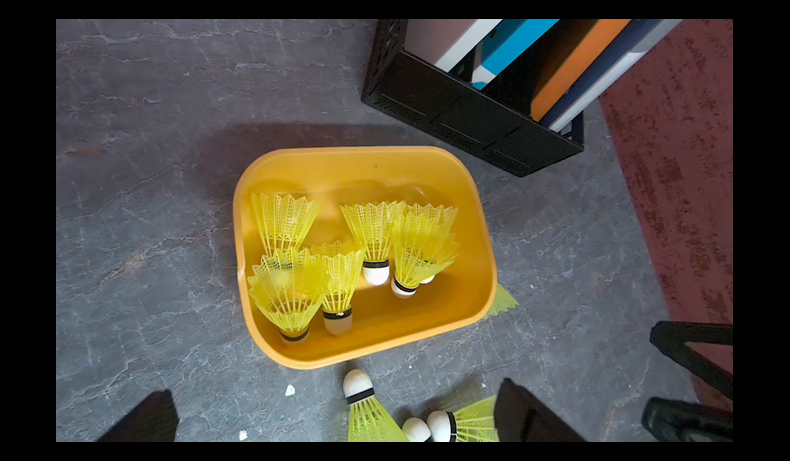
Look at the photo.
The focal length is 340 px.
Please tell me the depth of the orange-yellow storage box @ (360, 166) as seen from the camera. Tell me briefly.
The depth of the orange-yellow storage box @ (360, 166) is 33.3 cm.
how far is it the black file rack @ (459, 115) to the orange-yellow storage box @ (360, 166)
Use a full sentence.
Between the black file rack @ (459, 115) and the orange-yellow storage box @ (360, 166), the distance is 14.2 cm.
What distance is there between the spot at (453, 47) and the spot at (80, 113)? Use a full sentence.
The real-world distance between the spot at (453, 47) and the spot at (80, 113) is approximately 34.3 cm.
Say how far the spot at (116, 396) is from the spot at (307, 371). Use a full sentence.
A string stretched from the spot at (116, 396) to the spot at (307, 371) would measure 15.1 cm.
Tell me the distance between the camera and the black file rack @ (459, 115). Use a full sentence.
Seen from the camera, the black file rack @ (459, 115) lies at a depth of 40.1 cm.
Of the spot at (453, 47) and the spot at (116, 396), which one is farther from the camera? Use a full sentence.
When the spot at (116, 396) and the spot at (453, 47) are compared by camera distance, the farther is the spot at (453, 47).
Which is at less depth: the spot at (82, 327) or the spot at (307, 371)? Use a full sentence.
From the camera's viewpoint, the closer of the spot at (82, 327) and the spot at (307, 371) is the spot at (82, 327).
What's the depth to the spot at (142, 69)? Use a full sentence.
In camera coordinates, the spot at (142, 69) has a depth of 27.7 cm.
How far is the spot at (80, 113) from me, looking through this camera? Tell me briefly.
The spot at (80, 113) is at a depth of 24.5 cm.
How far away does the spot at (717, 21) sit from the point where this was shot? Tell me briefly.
The camera depth at the spot at (717, 21) is 57.9 cm.
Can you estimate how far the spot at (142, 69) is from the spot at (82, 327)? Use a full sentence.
Measured point to point, the spot at (82, 327) and the spot at (142, 69) are 22.0 cm apart.
